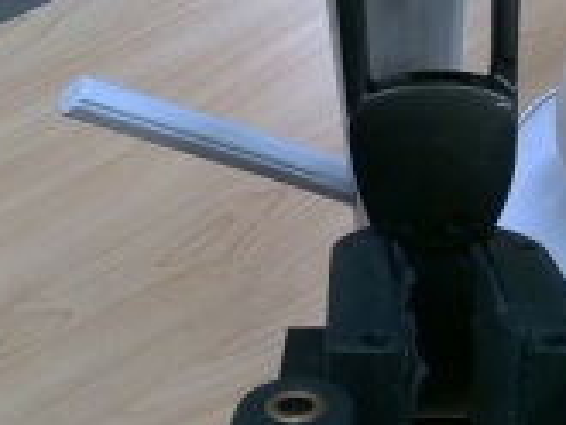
Is the spot at pixel (526,313) less than 18 cm away from where the picture was taken?
yes
Depth reading at the key fob at (430,152)? No need to be exact.
about 10 cm
which one is more distant the spot at pixel (166,22) or the spot at pixel (320,255)
the spot at pixel (166,22)
depth from camera for the spot at pixel (224,347)
No need to be exact.
about 27 cm
Given the spot at pixel (121,121) and the spot at pixel (427,169), return the one farther from the camera.
the spot at pixel (121,121)
